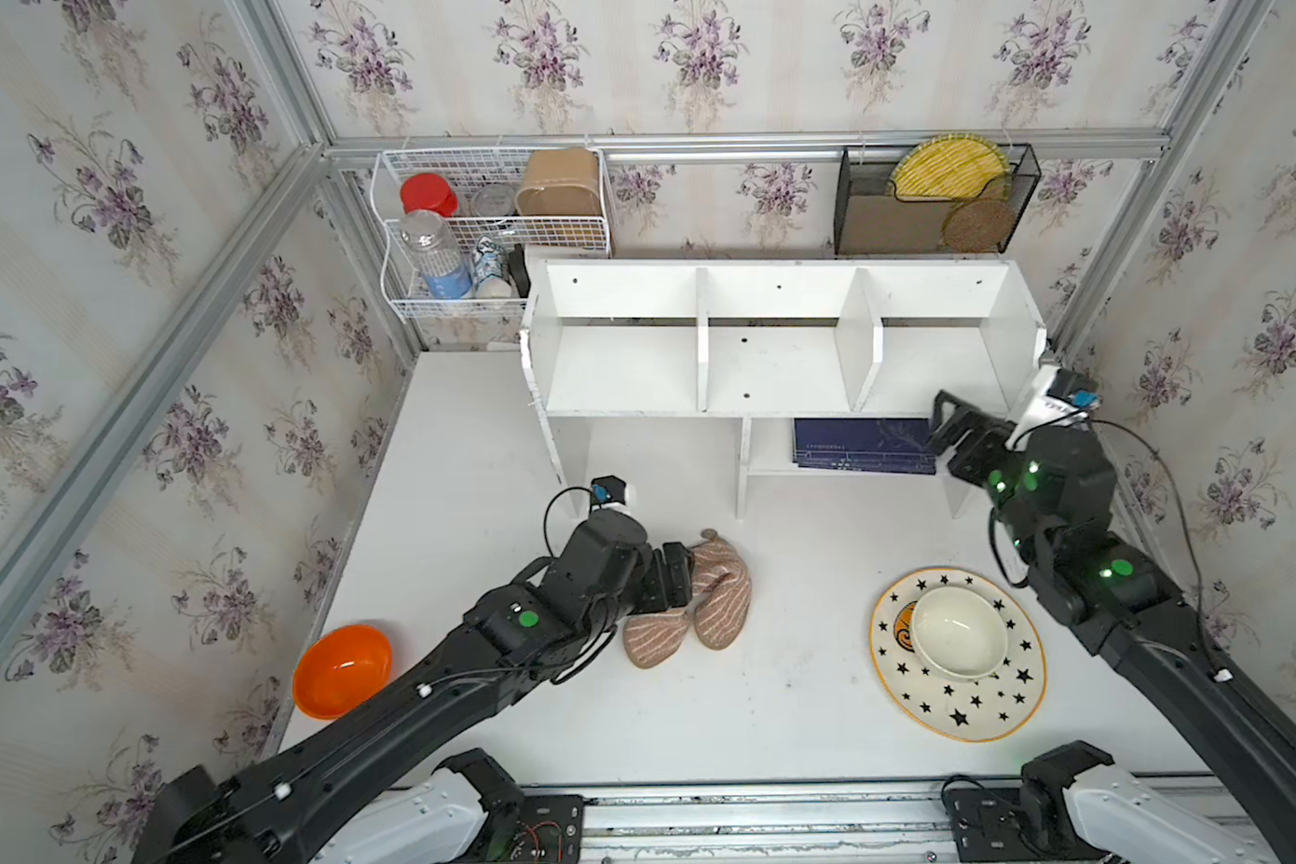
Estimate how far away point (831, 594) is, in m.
0.923
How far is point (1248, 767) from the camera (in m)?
0.443
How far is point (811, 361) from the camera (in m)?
0.874
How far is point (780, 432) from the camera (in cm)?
95.6
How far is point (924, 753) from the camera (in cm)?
81.3
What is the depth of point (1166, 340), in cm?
103.3
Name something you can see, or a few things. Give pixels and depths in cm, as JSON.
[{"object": "star patterned plate", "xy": [990, 708], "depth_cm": 82.1}, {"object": "cream ceramic bowl", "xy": [958, 631], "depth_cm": 87.9}]
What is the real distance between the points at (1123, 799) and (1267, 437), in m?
0.535
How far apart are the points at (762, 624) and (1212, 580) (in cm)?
62.5
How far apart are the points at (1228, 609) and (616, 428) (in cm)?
91.0
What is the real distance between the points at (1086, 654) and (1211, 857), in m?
0.157
